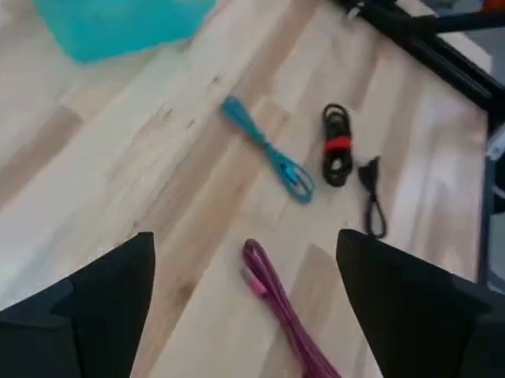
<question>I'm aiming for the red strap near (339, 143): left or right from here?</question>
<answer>Right</answer>
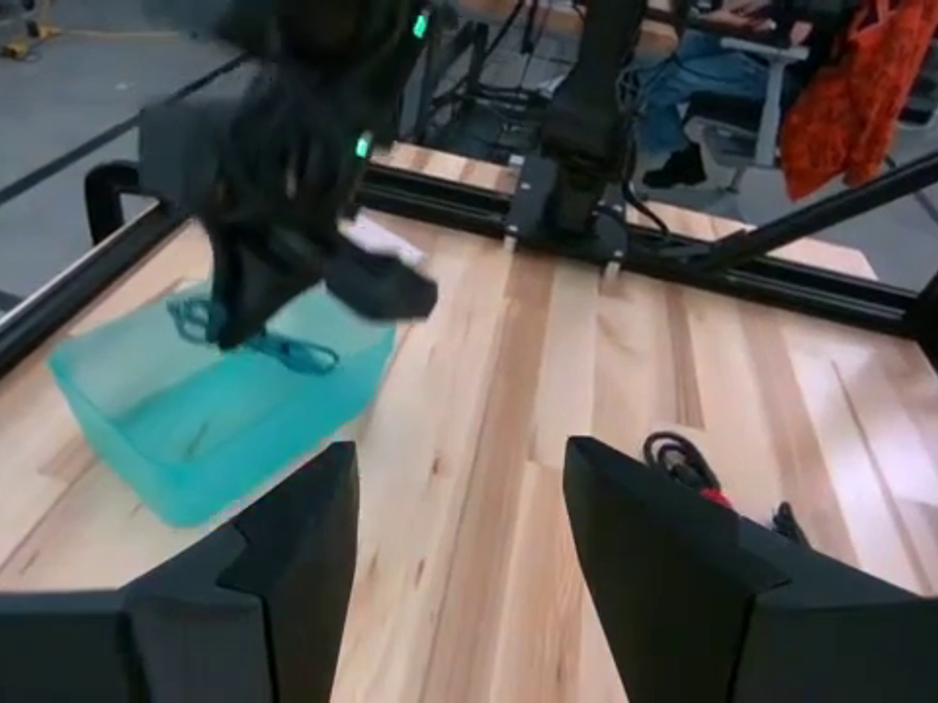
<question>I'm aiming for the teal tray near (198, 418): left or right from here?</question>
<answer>Left</answer>
